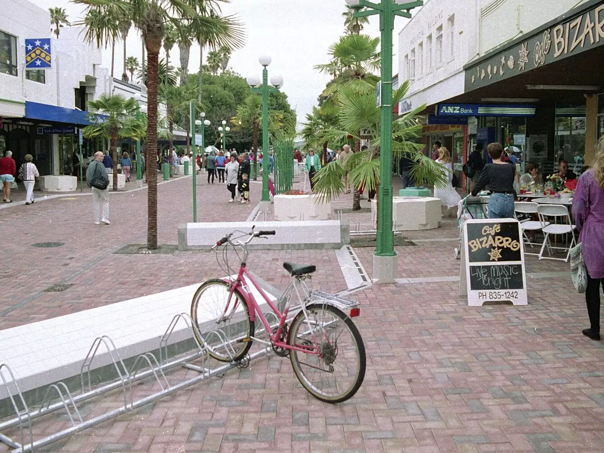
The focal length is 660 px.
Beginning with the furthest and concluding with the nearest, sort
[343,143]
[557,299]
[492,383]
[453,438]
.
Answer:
[343,143] → [557,299] → [492,383] → [453,438]

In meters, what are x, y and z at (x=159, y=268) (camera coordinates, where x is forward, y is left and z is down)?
(10.04, 2.17, 0.63)

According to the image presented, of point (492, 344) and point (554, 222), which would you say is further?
point (554, 222)

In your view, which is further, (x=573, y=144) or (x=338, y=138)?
(x=573, y=144)

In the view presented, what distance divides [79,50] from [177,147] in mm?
30083

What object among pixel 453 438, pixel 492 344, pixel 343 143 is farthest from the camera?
pixel 343 143

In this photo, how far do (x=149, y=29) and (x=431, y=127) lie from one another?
72.9 ft

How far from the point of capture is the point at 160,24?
36.7ft

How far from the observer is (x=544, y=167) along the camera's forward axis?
19208 millimetres

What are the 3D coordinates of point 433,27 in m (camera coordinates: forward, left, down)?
(24.68, -4.84, -7.34)

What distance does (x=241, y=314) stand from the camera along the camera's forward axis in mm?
5565

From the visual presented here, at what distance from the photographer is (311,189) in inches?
520

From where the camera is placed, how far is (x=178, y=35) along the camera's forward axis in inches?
478

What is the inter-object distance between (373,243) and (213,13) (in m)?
5.02

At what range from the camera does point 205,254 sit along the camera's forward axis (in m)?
11.2

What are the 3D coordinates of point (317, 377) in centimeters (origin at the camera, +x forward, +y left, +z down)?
(472, -11, 107)

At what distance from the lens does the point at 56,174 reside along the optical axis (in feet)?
107

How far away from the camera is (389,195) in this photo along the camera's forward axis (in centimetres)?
872

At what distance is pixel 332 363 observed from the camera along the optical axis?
4.60 metres

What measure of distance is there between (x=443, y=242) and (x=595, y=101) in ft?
21.2

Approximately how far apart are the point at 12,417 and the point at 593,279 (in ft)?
15.9

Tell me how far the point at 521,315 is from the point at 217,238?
5984mm

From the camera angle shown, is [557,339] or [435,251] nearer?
[557,339]
